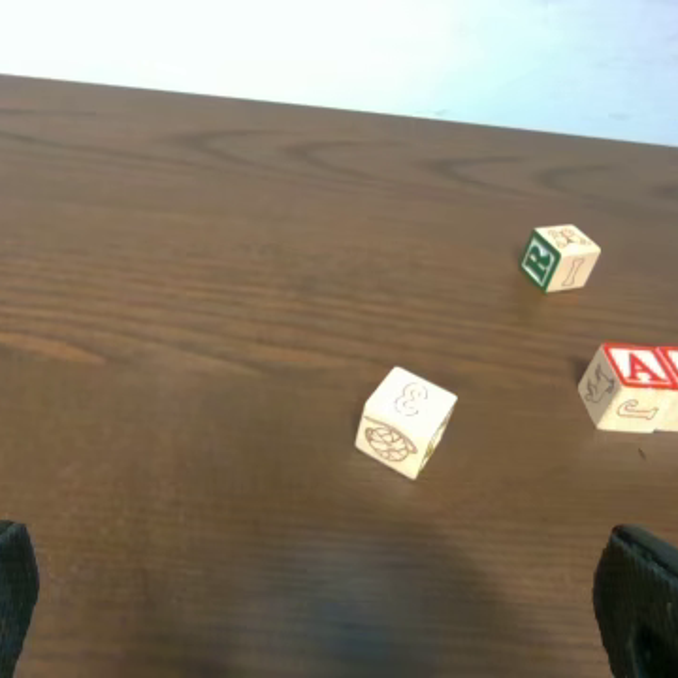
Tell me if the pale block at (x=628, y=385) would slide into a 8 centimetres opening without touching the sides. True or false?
True.

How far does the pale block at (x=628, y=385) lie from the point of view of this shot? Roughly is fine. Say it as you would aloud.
Twenty-eight centimetres.

